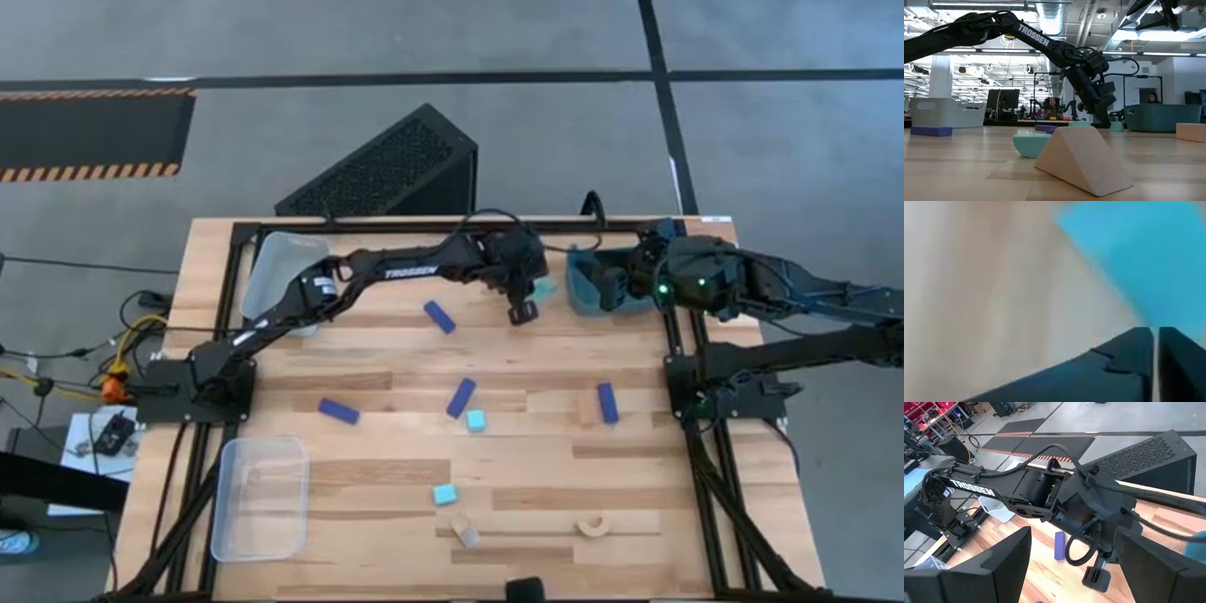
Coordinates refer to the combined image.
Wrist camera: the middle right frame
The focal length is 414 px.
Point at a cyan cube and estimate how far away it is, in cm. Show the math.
Position in the image: (1149, 260)
Opposite edges: (1117, 286), (1201, 212)
Size in pixels = √((1201 - 1117)² + (286 - 212)²) = 112 px
Actual size ≈ 3.5 cm
Depth = focal length · actual size / size in pixels = 414 · 3.5 / 112 = 12.9 cm
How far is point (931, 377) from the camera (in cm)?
11.9
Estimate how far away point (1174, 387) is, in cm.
8.2
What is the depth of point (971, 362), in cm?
12.0
